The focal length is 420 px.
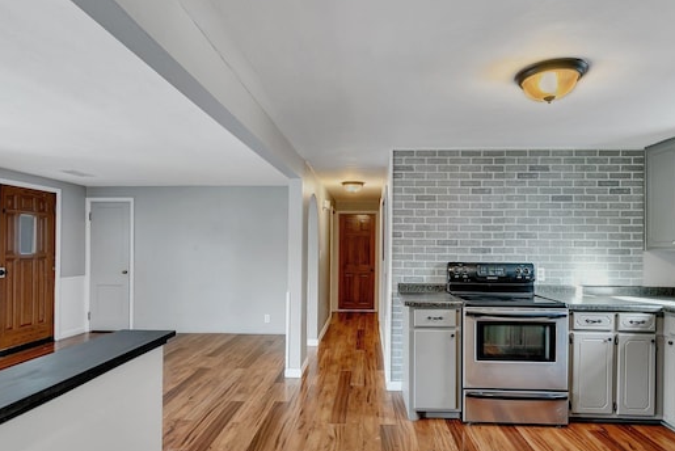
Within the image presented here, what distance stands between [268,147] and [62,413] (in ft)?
6.71

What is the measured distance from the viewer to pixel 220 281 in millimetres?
6085

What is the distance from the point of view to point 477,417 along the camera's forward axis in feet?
9.74

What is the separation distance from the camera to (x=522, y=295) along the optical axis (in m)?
3.39

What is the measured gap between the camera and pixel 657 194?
3394mm

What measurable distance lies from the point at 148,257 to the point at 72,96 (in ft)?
13.0

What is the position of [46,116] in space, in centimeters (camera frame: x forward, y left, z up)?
(295, 194, 72)

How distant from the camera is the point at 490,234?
12.1 ft

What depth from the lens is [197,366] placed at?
446cm

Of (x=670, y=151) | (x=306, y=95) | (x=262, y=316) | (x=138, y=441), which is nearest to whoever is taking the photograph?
(x=138, y=441)

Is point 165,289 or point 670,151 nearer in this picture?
point 670,151

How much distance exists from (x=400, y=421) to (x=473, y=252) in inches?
61.8

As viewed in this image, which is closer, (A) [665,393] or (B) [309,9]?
(B) [309,9]

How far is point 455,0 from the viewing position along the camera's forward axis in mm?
1529

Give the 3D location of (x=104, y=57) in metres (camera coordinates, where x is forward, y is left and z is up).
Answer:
(2.05, 1.08, 0.78)

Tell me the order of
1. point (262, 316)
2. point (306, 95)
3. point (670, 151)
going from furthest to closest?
point (262, 316), point (670, 151), point (306, 95)

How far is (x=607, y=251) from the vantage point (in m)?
3.57

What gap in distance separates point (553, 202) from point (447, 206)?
0.92m

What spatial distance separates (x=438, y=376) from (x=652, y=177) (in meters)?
2.48

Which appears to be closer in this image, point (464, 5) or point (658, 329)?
point (464, 5)

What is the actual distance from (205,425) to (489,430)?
203cm

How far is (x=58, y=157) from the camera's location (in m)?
4.33

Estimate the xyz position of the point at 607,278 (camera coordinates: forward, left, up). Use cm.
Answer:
(355, -236, -47)
